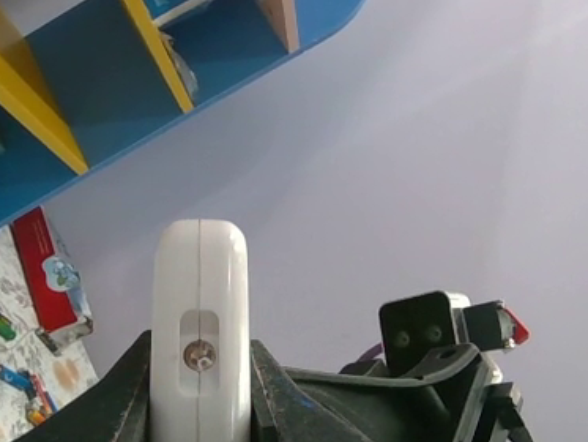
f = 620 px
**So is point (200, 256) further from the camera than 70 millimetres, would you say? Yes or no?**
Yes.

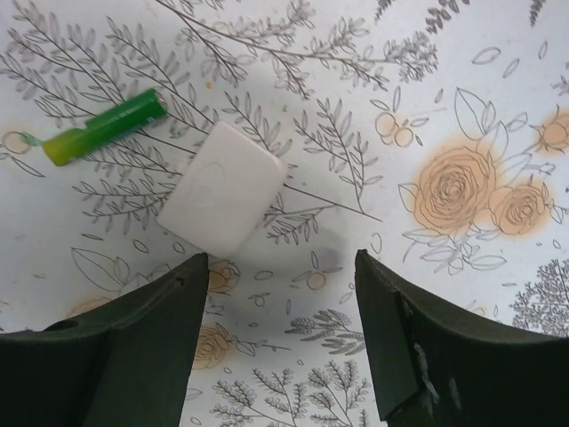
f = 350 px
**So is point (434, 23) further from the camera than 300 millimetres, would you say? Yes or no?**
No.

